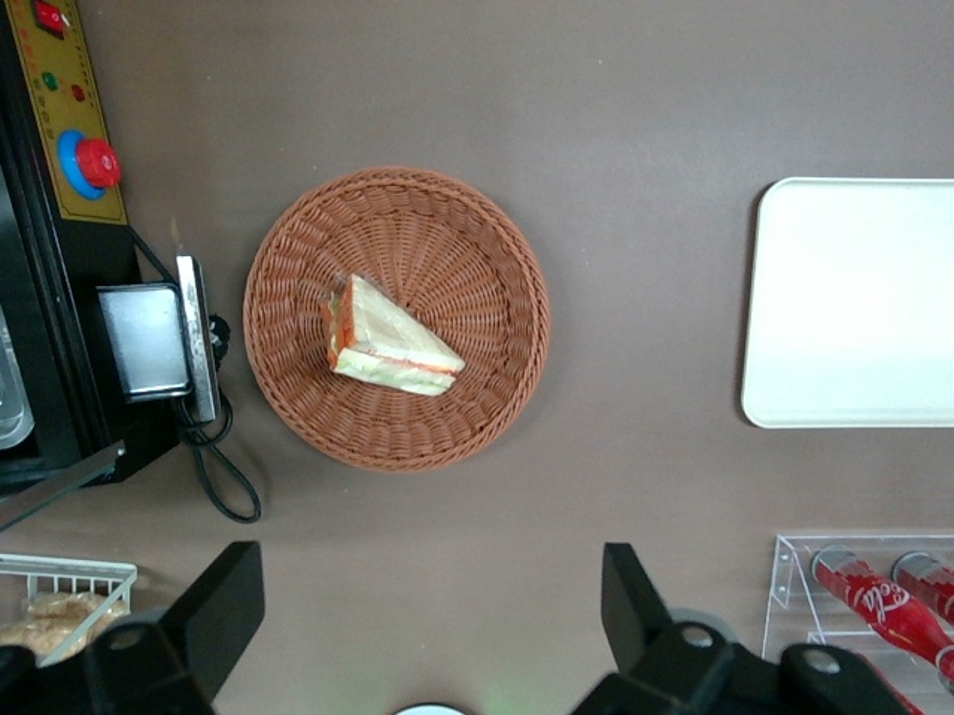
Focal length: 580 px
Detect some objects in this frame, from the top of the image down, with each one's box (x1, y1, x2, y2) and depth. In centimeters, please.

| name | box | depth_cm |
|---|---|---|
| black toaster oven | [0, 0, 177, 495] | 47.2 |
| brown wicker basket | [244, 167, 550, 471] | 57.8 |
| white rectangular tray | [742, 177, 954, 428] | 61.8 |
| wrapped sandwich | [325, 274, 465, 396] | 49.2 |
| clear plastic bin | [762, 535, 954, 715] | 68.2 |
| red Coca-Cola bottle | [811, 547, 954, 690] | 55.4 |
| white plastic basket | [0, 554, 137, 667] | 61.8 |
| packaged bread | [0, 593, 130, 658] | 60.8 |

